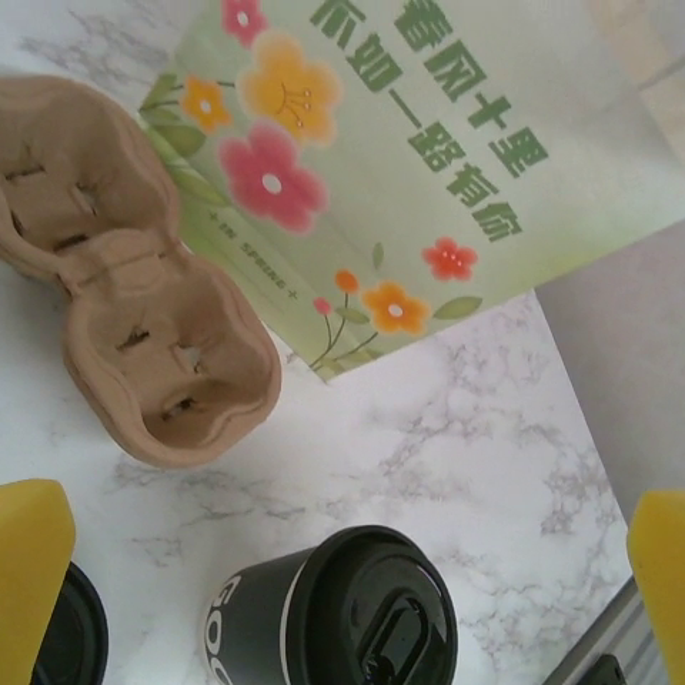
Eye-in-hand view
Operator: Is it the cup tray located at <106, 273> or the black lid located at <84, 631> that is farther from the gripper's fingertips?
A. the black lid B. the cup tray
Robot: B.
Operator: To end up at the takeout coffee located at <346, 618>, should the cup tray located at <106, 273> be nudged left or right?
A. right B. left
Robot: A.
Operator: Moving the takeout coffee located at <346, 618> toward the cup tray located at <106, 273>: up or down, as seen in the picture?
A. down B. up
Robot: B.
